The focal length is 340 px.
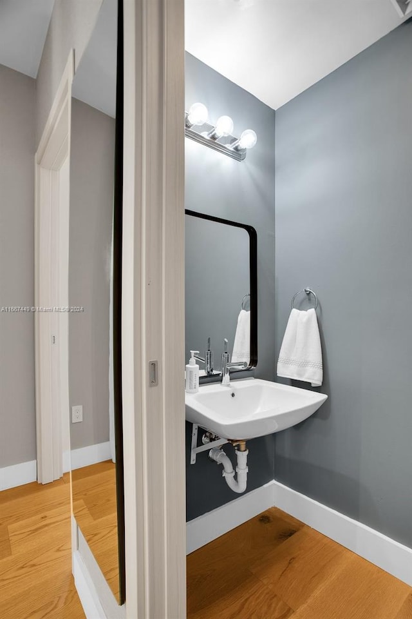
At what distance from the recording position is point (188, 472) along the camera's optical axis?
63.4 inches

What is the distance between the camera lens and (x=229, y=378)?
5.61 feet

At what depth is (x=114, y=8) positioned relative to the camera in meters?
0.94

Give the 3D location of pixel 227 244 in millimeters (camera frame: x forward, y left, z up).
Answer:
(1785, -114, 342)

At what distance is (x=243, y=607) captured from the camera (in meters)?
1.31

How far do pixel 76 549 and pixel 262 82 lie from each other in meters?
2.40

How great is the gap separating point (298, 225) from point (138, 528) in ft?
5.31

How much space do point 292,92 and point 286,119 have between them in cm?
13

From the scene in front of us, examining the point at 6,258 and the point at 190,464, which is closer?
the point at 190,464

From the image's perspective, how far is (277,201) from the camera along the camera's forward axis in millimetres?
2023

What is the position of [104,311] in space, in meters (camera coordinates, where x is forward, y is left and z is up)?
(1.02, 0.31, 0.00)

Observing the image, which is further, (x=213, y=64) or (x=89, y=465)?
(x=213, y=64)

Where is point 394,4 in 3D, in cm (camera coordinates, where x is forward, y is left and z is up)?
(136, -76, 122)

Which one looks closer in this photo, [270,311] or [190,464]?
[190,464]

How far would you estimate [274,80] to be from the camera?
1812 millimetres

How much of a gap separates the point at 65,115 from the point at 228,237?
0.96 m

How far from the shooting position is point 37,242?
2201mm

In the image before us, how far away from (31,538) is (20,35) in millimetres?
2655

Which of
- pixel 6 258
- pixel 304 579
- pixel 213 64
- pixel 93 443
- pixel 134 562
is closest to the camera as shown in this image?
pixel 134 562

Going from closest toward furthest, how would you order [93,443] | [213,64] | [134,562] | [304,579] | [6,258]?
[134,562] < [93,443] < [304,579] < [213,64] < [6,258]

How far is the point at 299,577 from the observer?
1450 millimetres

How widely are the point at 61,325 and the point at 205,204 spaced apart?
1234 mm

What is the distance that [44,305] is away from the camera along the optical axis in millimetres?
2227
